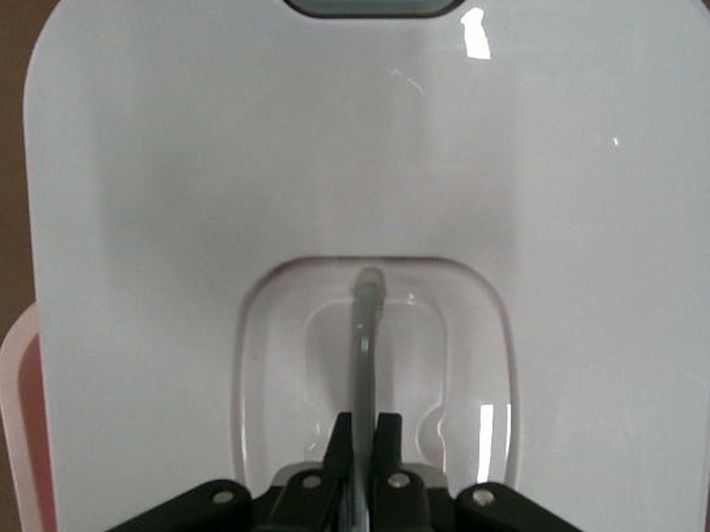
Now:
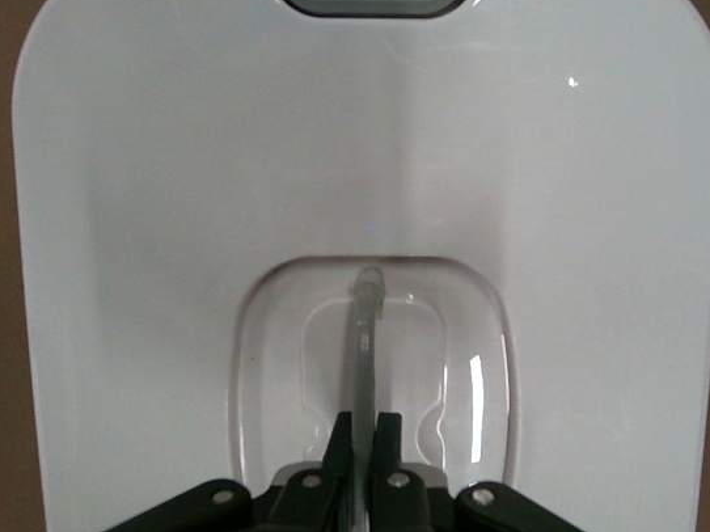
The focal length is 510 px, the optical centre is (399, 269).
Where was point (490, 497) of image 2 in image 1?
on the gripper
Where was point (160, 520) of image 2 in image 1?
on the gripper
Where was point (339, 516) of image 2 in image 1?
on the gripper
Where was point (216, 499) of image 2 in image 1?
on the gripper
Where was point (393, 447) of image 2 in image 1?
on the gripper
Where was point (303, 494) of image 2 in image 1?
on the gripper
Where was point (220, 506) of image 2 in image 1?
on the gripper
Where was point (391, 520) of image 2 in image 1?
on the gripper
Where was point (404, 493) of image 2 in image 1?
on the gripper
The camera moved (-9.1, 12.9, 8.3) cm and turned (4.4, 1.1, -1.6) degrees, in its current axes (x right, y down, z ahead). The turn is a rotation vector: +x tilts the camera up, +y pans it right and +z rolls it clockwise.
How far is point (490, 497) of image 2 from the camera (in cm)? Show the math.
Same point in image 1: it moves with the camera, so can't triangulate
Estimated depth ≈ 10.9 cm
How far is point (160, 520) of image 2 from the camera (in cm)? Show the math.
Same point in image 1: it moves with the camera, so can't triangulate
Estimated depth ≈ 10.2 cm
